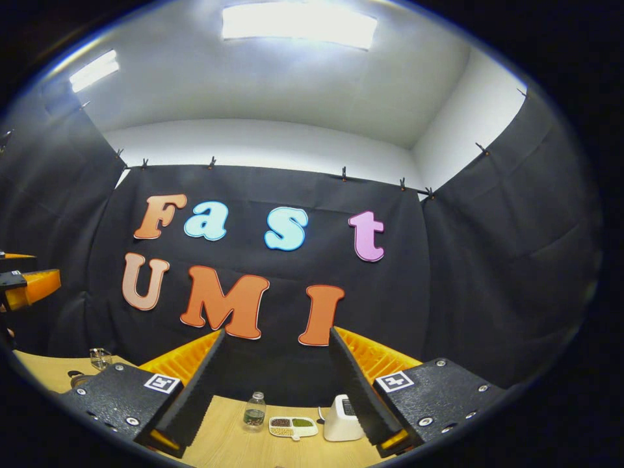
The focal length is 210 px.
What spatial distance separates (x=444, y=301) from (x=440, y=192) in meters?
0.686

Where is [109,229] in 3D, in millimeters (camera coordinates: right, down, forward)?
(-1010, -39, 672)

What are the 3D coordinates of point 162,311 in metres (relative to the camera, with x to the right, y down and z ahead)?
(-0.582, 0.355, 0.610)

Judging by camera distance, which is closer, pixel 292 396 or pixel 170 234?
pixel 292 396

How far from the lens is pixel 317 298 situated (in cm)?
73.1

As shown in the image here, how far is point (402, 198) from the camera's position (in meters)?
1.037

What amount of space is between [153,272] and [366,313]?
89.0 cm

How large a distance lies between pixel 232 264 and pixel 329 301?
403 mm

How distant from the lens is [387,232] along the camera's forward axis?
909mm

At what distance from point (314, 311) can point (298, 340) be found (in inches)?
5.45

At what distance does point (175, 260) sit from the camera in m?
0.711

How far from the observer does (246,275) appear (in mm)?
730

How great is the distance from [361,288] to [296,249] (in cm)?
31.4

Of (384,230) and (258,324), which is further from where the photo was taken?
(384,230)

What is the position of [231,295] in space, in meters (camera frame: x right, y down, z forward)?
(-0.289, 0.258, 0.689)

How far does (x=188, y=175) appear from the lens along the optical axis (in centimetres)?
92.7

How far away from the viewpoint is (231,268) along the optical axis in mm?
734

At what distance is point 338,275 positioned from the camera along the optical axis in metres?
0.780

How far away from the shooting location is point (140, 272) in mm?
653

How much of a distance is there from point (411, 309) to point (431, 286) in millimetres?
167
